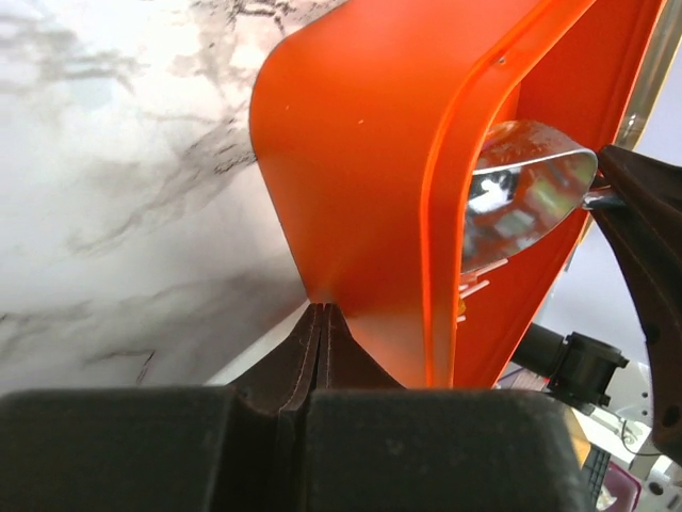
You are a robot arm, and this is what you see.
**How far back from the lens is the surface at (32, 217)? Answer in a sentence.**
From where the picture was taken, the surface at (32, 217) is about 7.6cm away.

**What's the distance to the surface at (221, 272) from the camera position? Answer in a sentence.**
The z-distance from the camera to the surface at (221, 272) is 11.8cm.

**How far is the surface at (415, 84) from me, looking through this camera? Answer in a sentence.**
In this image, the depth of the surface at (415, 84) is roughly 8.2cm.

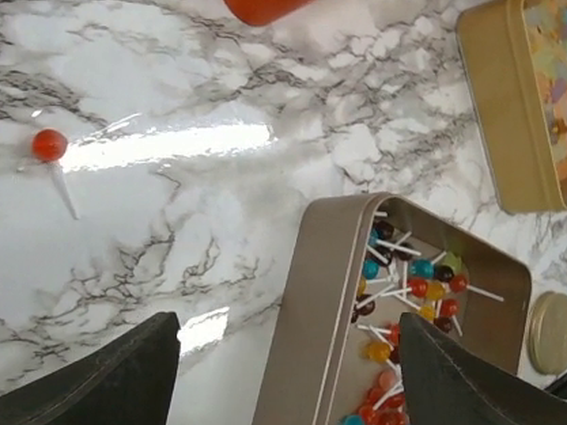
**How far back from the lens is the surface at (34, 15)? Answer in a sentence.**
From where the picture was taken, the surface at (34, 15) is about 25.2cm away.

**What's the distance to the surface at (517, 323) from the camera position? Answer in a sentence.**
The z-distance from the camera to the surface at (517, 323) is 38.8cm.

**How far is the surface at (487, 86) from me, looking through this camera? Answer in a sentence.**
In this image, the depth of the surface at (487, 86) is roughly 43.5cm.

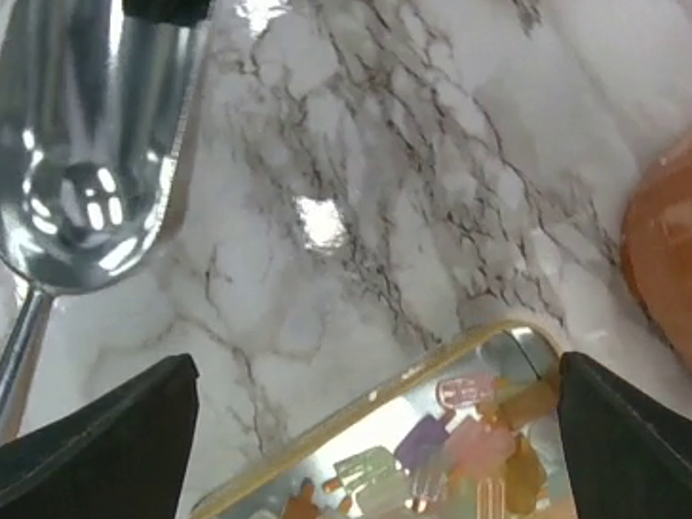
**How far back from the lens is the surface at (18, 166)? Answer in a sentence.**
From where the picture was taken, the surface at (18, 166) is about 21.2cm away.

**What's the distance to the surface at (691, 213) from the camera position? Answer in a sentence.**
The z-distance from the camera to the surface at (691, 213) is 28.7cm.

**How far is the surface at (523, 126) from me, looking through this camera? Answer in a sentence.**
In this image, the depth of the surface at (523, 126) is roughly 37.9cm.

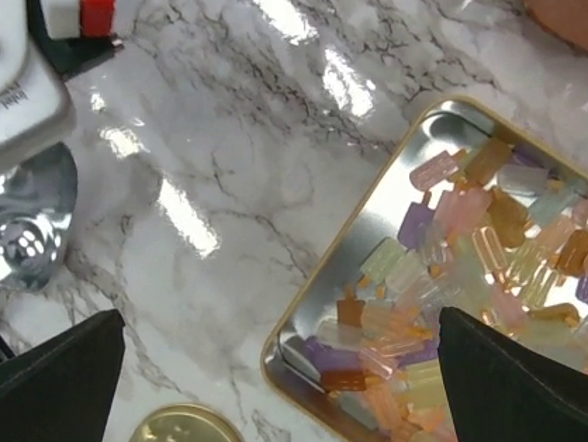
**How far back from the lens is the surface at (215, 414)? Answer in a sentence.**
From where the picture was taken, the surface at (215, 414) is about 35.5cm away.

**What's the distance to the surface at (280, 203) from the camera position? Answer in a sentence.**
The z-distance from the camera to the surface at (280, 203) is 34.5cm.

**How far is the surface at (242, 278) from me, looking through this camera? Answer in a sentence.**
In this image, the depth of the surface at (242, 278) is roughly 35.0cm.

